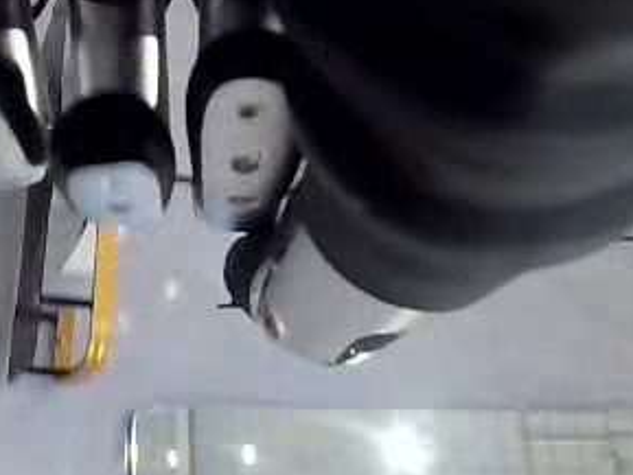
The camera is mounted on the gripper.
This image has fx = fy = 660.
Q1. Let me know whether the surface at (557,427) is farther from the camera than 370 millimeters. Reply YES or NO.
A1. YES

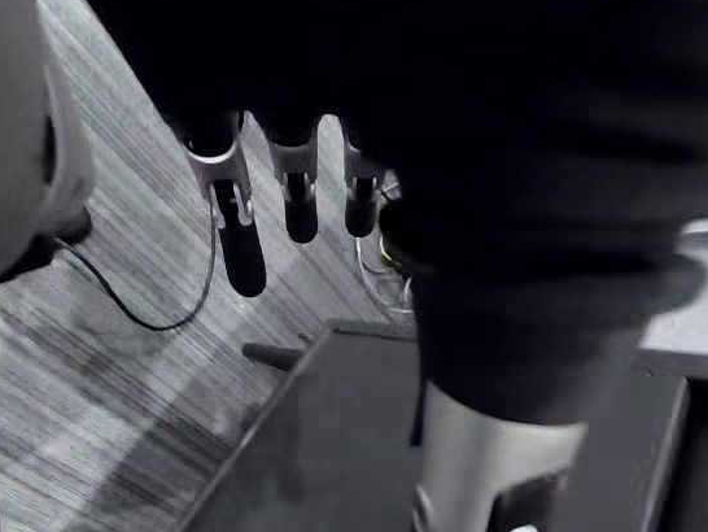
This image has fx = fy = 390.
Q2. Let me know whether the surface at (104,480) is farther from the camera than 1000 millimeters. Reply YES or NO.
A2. NO

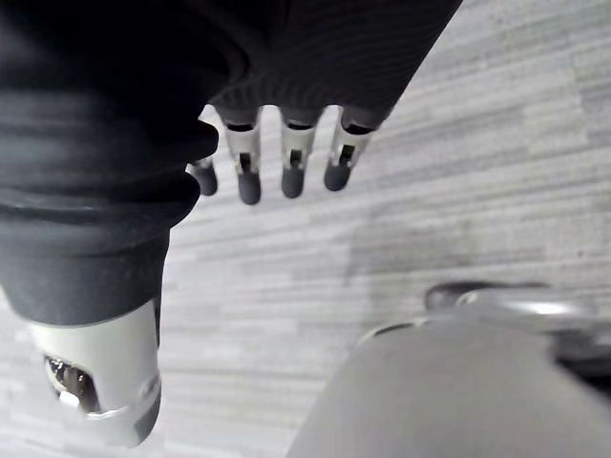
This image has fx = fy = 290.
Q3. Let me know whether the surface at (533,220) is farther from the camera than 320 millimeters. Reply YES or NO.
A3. YES

